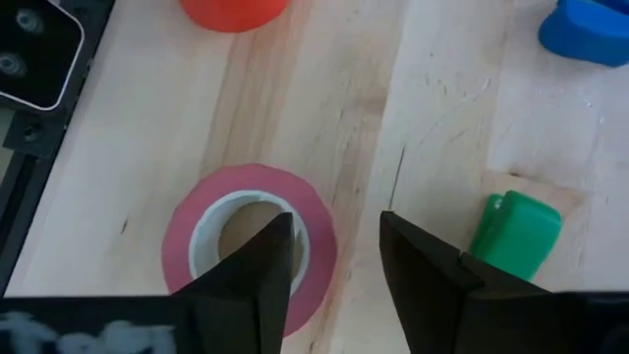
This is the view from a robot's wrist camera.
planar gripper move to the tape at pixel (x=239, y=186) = left: 4 cm / up: 1 cm
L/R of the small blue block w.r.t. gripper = right
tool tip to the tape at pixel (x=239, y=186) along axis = 2 cm
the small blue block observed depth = 13 cm
